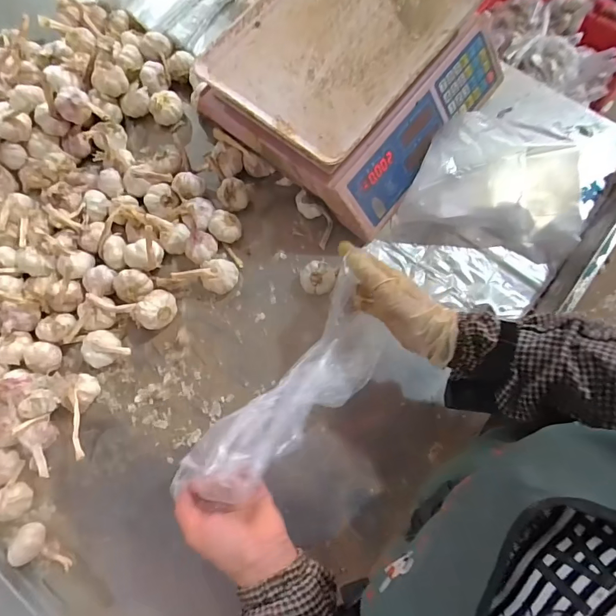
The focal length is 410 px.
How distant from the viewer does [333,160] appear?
471 millimetres

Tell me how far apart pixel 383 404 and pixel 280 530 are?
20.9 centimetres

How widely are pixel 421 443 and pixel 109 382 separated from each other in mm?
422

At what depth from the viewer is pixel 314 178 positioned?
1.711ft

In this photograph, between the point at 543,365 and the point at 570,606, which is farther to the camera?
the point at 543,365

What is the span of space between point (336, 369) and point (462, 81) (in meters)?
0.435

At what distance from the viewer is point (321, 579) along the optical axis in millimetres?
371

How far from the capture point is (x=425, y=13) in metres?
0.515

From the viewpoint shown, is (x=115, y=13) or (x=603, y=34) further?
(x=603, y=34)

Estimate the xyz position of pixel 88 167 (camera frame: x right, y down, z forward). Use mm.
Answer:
(-325, -208, 604)

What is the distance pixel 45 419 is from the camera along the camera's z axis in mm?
517

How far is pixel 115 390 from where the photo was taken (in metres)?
0.551

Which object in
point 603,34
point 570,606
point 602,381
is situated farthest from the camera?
point 603,34

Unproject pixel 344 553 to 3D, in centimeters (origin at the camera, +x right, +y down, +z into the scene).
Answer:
(4.4, 29.7, 49.2)

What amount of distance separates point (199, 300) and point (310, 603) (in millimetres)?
382

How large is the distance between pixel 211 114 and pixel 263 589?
0.562m

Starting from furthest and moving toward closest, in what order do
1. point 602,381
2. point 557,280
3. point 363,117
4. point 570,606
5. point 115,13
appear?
point 115,13 > point 557,280 > point 363,117 > point 602,381 > point 570,606

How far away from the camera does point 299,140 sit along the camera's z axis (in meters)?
0.478

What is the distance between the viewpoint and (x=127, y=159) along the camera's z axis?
0.599 metres

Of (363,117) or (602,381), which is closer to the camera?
(602,381)

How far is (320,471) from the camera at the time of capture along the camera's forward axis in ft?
1.773

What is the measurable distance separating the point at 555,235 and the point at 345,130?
1.009ft

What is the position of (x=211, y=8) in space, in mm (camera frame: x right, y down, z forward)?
(-148, -460, 626)
